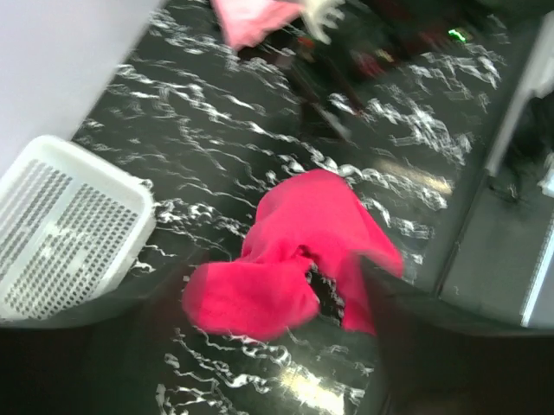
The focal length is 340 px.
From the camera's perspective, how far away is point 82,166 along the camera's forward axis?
0.582 meters

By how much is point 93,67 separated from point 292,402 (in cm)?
71.0

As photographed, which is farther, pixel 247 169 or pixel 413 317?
pixel 247 169

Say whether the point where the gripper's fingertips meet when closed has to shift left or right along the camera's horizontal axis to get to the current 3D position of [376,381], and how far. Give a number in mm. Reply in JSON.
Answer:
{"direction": "right", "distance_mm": 31}

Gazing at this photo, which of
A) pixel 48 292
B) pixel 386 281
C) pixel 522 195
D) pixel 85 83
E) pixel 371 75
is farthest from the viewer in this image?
pixel 85 83

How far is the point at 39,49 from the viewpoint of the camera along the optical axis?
553 mm

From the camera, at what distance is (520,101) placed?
0.586 m

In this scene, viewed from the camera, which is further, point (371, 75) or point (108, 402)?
point (371, 75)

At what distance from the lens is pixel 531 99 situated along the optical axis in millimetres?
569

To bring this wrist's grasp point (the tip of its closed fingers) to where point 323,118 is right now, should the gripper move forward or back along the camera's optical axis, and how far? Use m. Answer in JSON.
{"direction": "forward", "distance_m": 0.191}

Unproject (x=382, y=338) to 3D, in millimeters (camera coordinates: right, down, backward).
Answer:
(31, 38, -99)

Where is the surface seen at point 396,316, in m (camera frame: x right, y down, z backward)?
(0.030, 0.027, -0.085)

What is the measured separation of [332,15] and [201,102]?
1.369 ft

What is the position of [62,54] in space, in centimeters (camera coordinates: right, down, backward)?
(-38.1, -27.8, -59.1)

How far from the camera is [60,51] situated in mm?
586

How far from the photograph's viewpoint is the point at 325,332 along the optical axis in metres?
0.534

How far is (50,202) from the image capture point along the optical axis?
643 mm

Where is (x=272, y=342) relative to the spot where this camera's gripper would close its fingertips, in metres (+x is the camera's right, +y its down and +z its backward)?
(-0.008, 0.192, -0.390)

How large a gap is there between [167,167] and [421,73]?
0.508 m

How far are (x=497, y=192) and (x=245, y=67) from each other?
51.5cm

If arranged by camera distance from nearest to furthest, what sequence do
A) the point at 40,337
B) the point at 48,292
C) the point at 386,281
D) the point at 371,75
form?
1. the point at 40,337
2. the point at 386,281
3. the point at 371,75
4. the point at 48,292

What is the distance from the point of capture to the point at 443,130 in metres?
0.594

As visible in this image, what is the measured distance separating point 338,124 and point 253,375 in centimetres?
40.9

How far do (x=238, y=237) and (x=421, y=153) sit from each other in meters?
0.351

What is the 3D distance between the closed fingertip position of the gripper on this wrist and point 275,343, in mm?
434

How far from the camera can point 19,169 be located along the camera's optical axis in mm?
592
